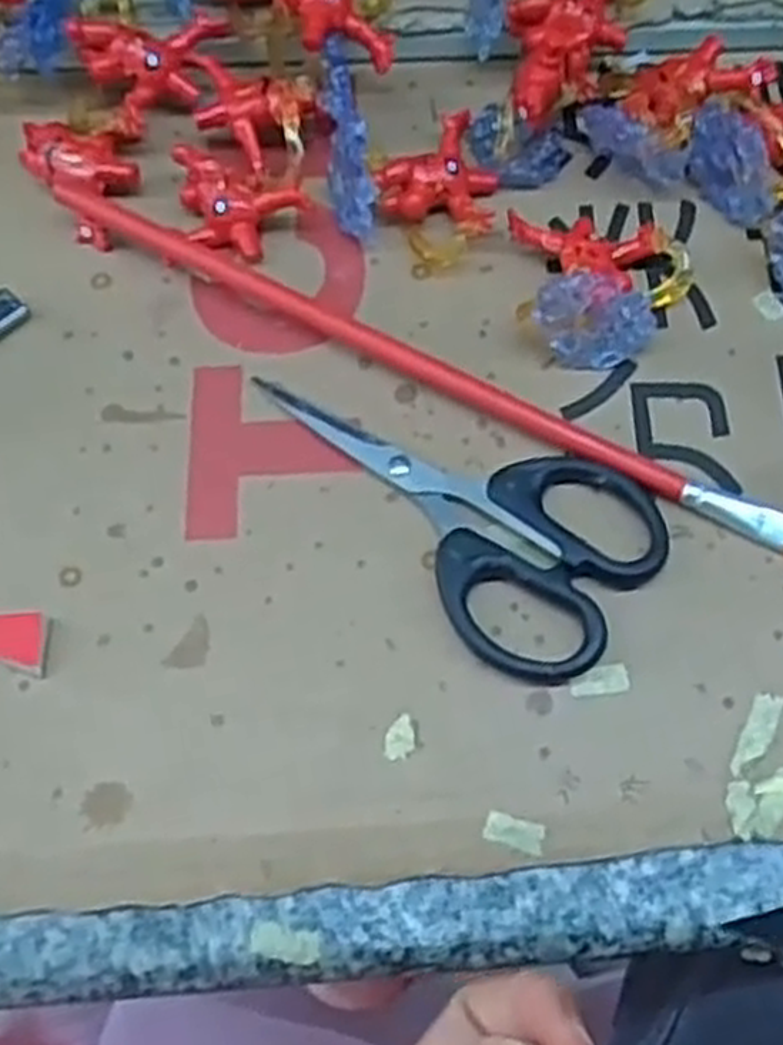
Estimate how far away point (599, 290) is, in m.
0.335
